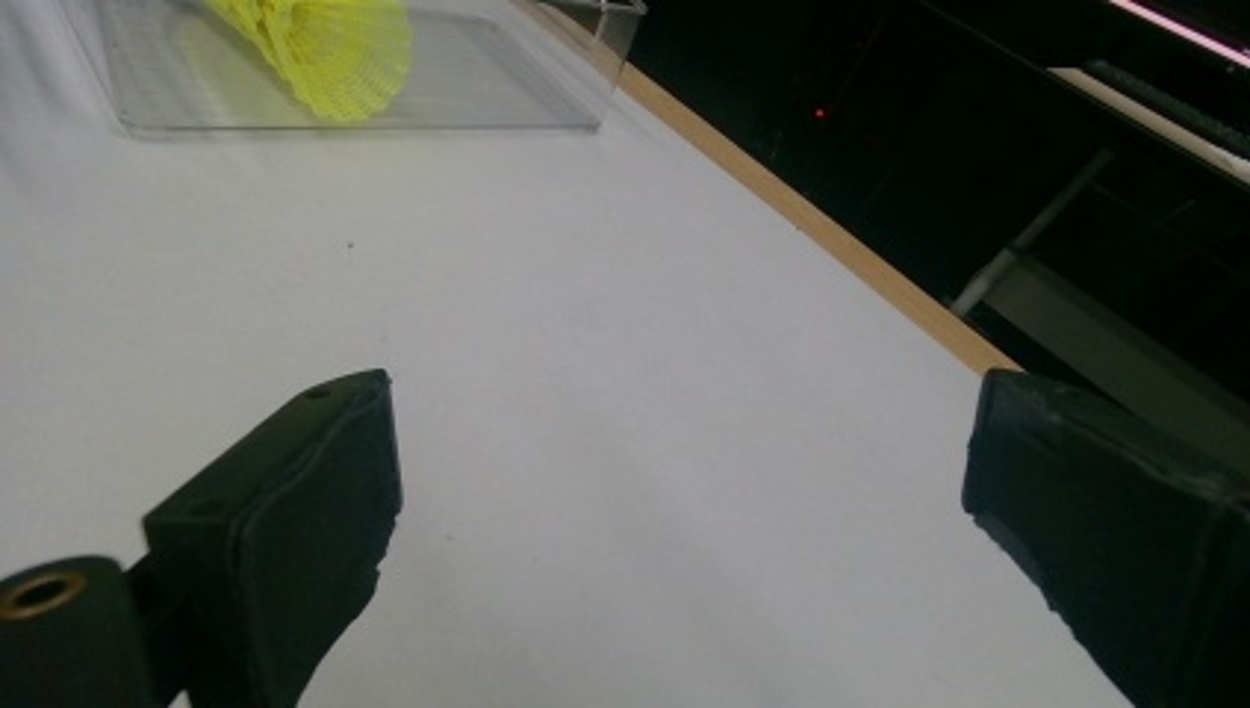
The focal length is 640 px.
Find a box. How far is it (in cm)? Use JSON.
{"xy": [508, 63], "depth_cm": 35.5}
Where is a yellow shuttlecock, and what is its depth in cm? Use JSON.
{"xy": [361, 66], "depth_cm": 29.5}
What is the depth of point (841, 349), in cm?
33.2
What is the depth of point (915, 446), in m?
0.30
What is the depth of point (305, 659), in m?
0.07
